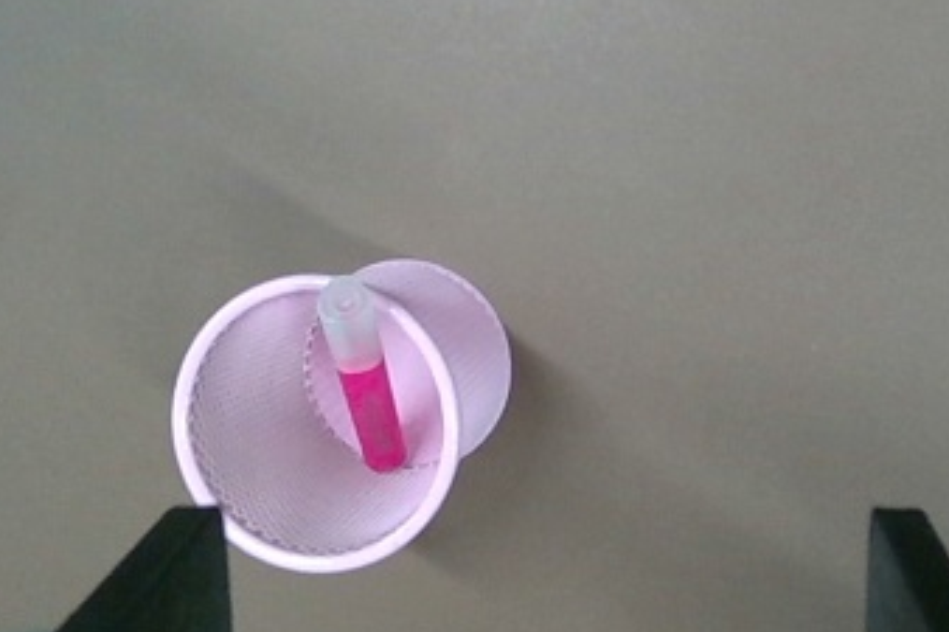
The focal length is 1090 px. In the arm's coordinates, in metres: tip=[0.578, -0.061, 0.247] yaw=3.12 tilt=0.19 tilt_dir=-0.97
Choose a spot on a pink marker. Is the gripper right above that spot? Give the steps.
Pink marker: at (343, 307)
Spot straight below the gripper: (667, 372)
Gap right in the image ≈ -0.083 m
Gap up in the image ≈ 0.032 m
Image right, in the arm's axes = (cos(yaw), sin(yaw)) = (cos(3.12), sin(3.12)) = (-1.000, 0.022)
Image up, in the arm's axes = (-sin(yaw), cos(yaw)) = (-0.022, -1.000)
Move = gap right × image right + gap up × image up = -0.083 × (-1.000, 0.022) + 0.032 × (-0.022, -1.000) = (0.082, -0.034) m
New position = tip + move = (0.578, -0.061) + (0.082, -0.034) = (0.660, -0.095) m
Distance to move = √(0.082² + (-0.034)²) = 0.089 m
Lined up (within 0.02 m)? 0.089 ≥ 0.02, so no
